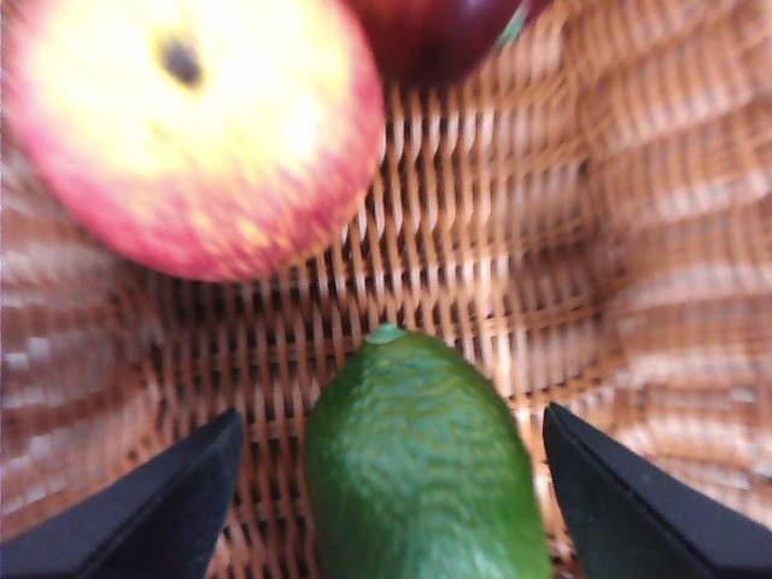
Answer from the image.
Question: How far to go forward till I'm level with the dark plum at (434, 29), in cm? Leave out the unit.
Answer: 2.8

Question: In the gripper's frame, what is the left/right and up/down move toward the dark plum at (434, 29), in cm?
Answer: 0.8 to the right, 8.2 up

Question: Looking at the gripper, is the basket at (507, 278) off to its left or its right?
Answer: right

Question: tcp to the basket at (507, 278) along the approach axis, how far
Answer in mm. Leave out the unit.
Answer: 50

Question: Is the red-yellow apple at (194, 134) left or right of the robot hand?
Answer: left

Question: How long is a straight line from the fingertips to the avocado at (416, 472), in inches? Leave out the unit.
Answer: 0.6

